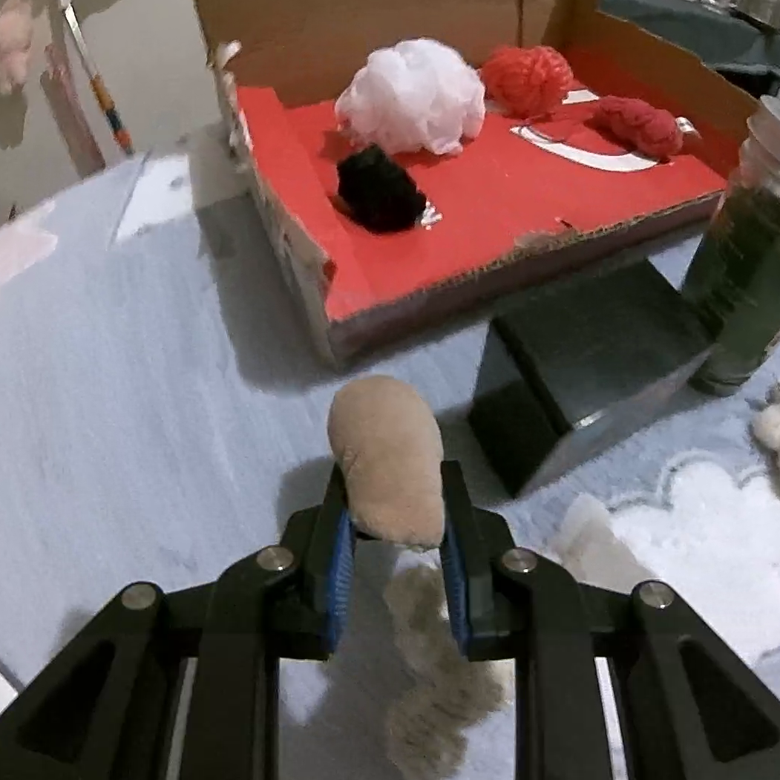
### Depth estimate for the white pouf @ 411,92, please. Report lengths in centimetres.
About 23.5 centimetres.

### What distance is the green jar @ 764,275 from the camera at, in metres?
About 0.126 metres.

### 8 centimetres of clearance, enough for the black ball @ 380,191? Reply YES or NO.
YES.

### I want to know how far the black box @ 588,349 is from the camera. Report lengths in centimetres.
About 11.9 centimetres.

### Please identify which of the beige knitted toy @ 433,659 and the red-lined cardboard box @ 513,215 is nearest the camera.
The beige knitted toy.

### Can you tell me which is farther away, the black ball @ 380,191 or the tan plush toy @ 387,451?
The black ball.

